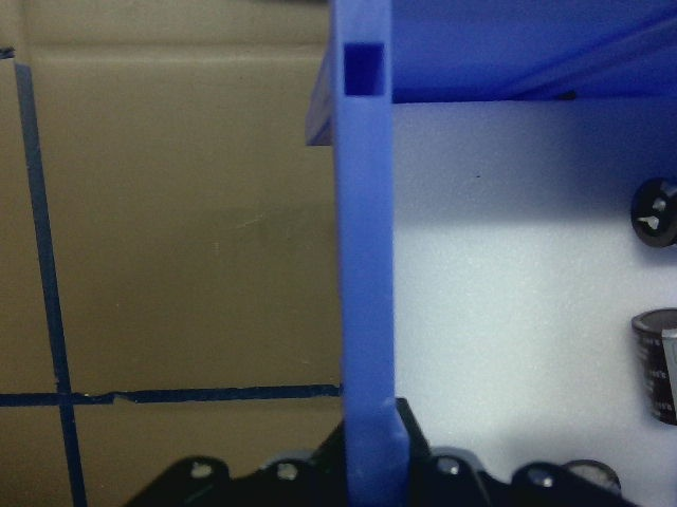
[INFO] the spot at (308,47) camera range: 31.8 cm.
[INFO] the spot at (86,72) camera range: 31.5 cm.
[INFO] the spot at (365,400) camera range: 10.5 cm.
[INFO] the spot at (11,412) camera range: 35.4 cm.
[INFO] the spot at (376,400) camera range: 10.5 cm.
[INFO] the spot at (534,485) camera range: 10.7 cm.
